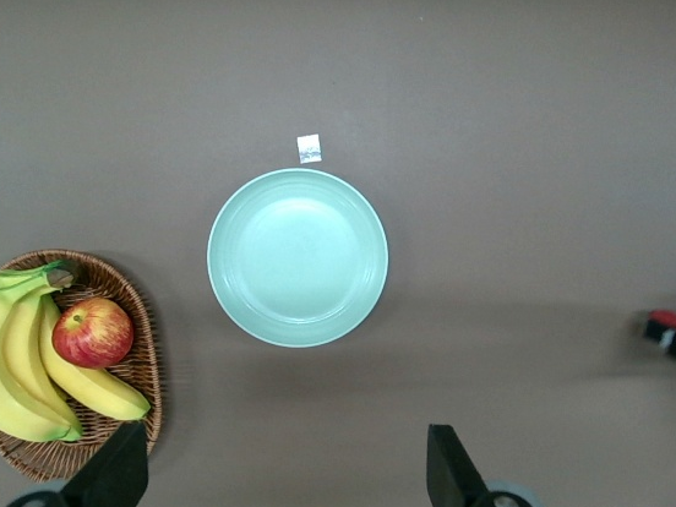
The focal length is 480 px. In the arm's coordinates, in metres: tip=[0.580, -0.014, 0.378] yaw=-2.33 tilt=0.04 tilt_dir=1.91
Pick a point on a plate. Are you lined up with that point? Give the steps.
Plate: at (296, 240)
Going straight down, the gripper lands at: (316, 268)
Gap right in the image ≈ -0.021 m
Gap up in the image ≈ 0.032 m
Image right, in the arm's axes = (cos(yaw), sin(yaw)) = (cos(-2.33), sin(-2.33)) = (-0.688, -0.725)
Image up, in the arm's axes = (-sin(yaw), cos(yaw)) = (0.725, -0.688)
Move = gap right × image right + gap up × image up = -0.021 × (-0.688, -0.725) + 0.032 × (0.725, -0.688) = (0.038, -0.007) m
Target = tip + move = (0.580, -0.014) + (0.038, -0.007) = (0.618, -0.021) m
Length of the move = √(0.038² + (-0.007)²) = 0.039 m
Lined up (within 0.02 m)? 0.039 ≥ 0.02, so no
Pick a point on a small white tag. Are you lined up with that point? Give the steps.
Small white tag: at (307, 142)
Going straight down, the gripper lands at: (316, 268)
Gap right in the image ≈ -0.006 m
Gap up in the image ≈ 0.142 m
Image right, in the arm's axes = (cos(yaw), sin(yaw)) = (cos(-2.33), sin(-2.33)) = (-0.688, -0.725)
Image up, in the arm's axes = (-sin(yaw), cos(yaw)) = (0.725, -0.688)
Move = gap right × image right + gap up × image up = -0.006 × (-0.688, -0.725) + 0.142 × (0.725, -0.688) = (0.107, -0.093) m
Target = tip + move = (0.580, -0.014) + (0.107, -0.093) = (0.687, -0.107) m
Length of the move = √(0.107² + (-0.093)²) = 0.142 m
Lined up (within 0.02 m)? 0.142 ≥ 0.02, so no
